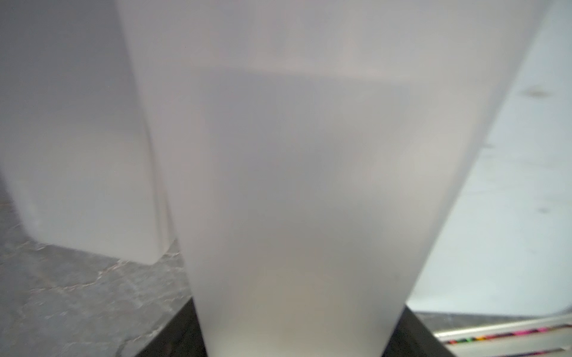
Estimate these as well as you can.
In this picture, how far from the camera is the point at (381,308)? Roughly 6.2 cm.
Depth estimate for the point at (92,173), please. Roughly 11.3 cm.
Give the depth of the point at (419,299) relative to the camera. Roughly 13.3 cm.
